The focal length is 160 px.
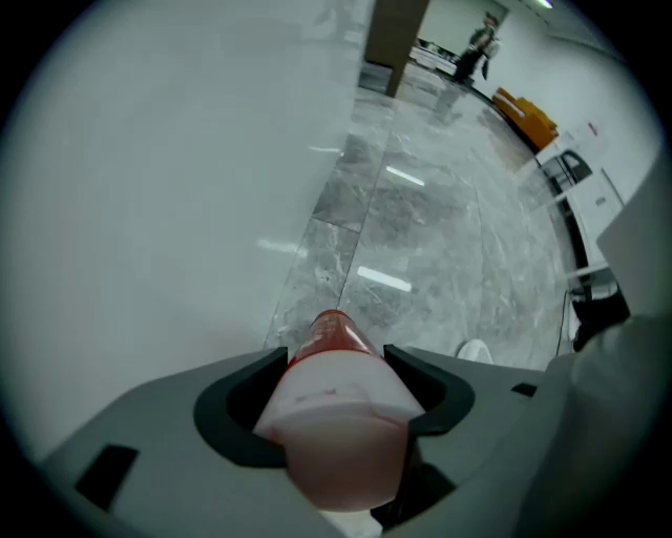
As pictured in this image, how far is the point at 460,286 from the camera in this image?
352 mm

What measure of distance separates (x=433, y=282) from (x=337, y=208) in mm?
294

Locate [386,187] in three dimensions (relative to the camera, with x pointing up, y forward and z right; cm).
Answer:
(23.6, 40.6, 14.8)

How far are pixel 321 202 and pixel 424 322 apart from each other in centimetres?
37.5

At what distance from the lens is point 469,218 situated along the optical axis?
41.5 centimetres

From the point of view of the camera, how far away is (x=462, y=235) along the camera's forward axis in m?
0.392

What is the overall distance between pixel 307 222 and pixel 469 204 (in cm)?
55.4

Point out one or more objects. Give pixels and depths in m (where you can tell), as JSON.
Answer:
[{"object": "grey marble floor", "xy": [420, 231], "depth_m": 0.379}, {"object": "red bottle", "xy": [334, 361]}, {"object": "tub wall", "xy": [158, 178]}]

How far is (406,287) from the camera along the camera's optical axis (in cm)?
33.9

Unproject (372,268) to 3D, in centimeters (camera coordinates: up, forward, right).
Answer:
(0.6, 34.4, 8.3)

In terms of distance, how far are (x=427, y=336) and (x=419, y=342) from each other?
0.025m

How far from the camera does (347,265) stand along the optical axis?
0.341m

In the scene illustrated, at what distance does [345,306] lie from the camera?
0.320 metres

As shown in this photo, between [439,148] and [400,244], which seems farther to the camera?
[439,148]

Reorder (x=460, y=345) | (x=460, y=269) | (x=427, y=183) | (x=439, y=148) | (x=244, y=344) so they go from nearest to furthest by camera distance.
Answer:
(x=244, y=344)
(x=460, y=345)
(x=460, y=269)
(x=427, y=183)
(x=439, y=148)

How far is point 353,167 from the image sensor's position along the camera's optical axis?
1.365 ft

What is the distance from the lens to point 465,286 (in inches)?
13.89

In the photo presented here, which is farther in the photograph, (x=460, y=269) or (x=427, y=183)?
(x=427, y=183)
